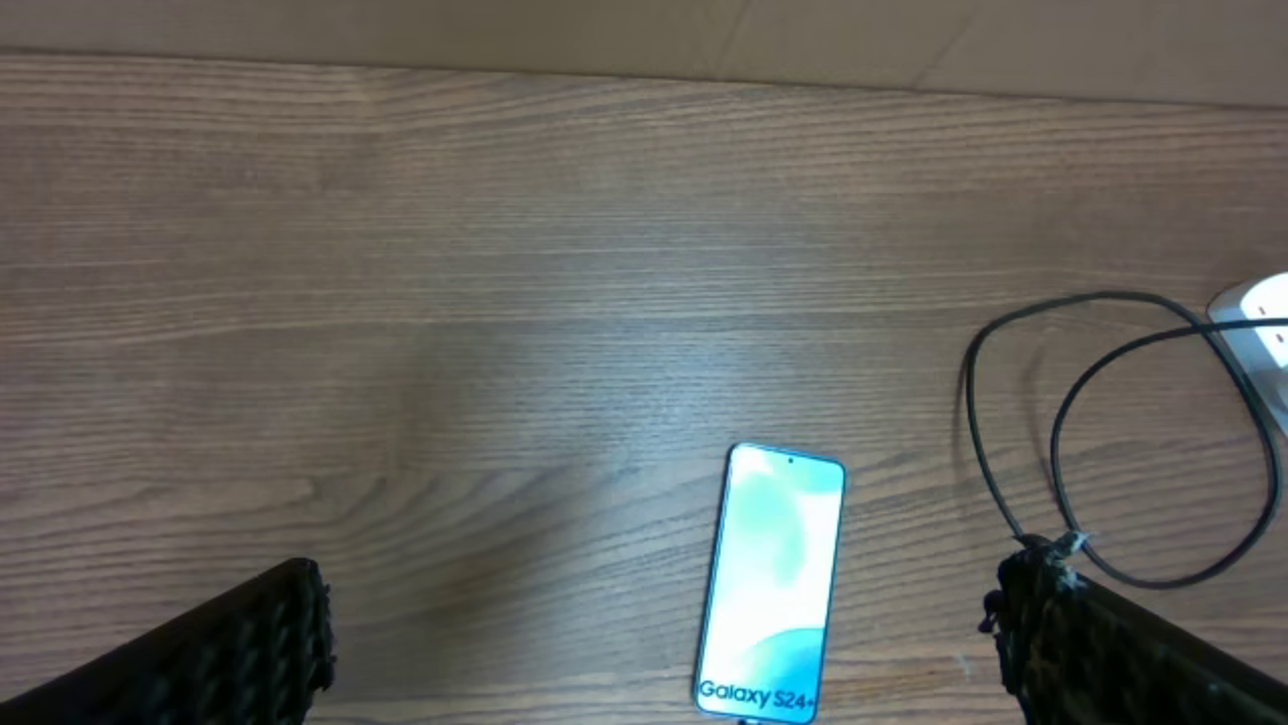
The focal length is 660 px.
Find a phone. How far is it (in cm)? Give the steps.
Position in the image: (757, 683)
Edge pixels: (710, 576), (830, 594)
Size in pixels = √((830 - 710)² + (594 - 576)²) = 121 px
True size ≈ 7.5 cm
Distance = focal length · true size / size in pixels = 660 · 7.5 / 121 = 40.9 cm
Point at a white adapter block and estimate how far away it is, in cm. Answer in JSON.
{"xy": [1254, 301], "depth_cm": 45.2}
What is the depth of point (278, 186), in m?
0.389
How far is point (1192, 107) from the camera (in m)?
0.501
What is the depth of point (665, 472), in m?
0.400
